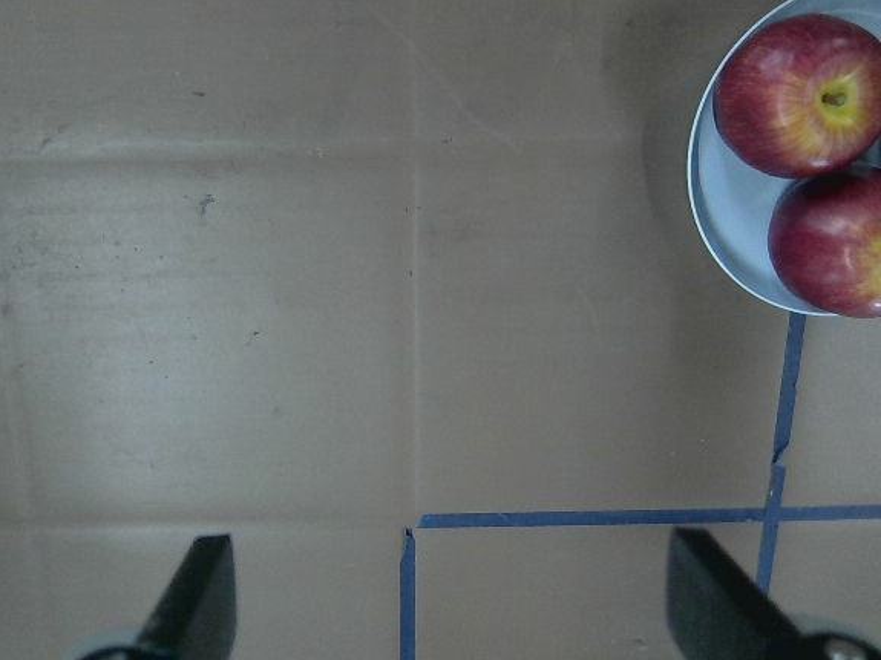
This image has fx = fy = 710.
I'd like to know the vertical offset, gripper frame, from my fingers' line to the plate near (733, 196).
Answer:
0.090 m up
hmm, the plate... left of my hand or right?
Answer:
right
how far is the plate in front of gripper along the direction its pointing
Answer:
0.255 m
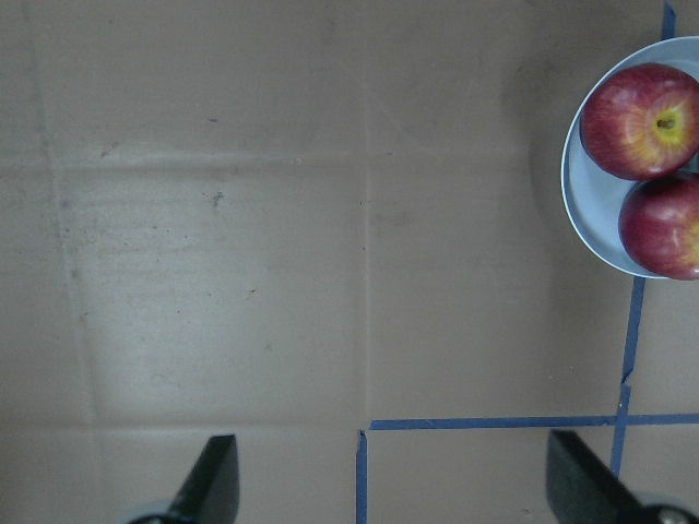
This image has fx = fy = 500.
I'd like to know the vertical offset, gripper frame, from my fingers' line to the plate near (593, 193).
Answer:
0.090 m up
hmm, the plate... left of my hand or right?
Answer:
right
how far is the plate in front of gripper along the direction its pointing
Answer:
0.254 m
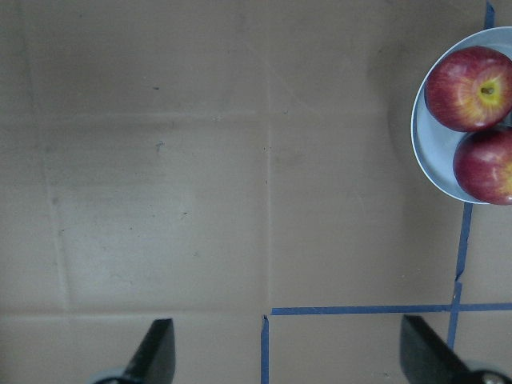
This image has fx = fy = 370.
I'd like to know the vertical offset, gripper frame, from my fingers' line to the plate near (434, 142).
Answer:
0.090 m up
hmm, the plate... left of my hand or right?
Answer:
right
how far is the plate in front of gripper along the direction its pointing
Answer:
0.255 m
